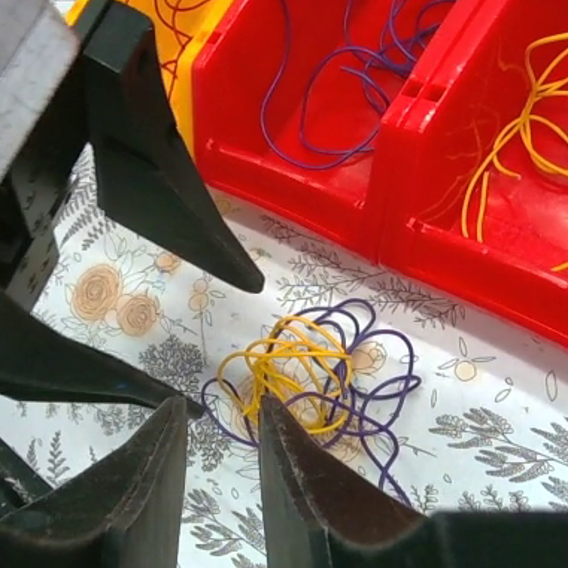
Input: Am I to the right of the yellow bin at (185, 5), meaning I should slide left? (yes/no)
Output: Yes
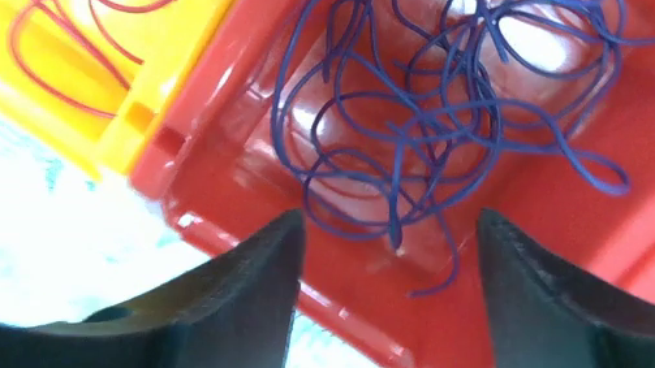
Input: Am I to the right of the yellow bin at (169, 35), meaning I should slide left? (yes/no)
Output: Yes
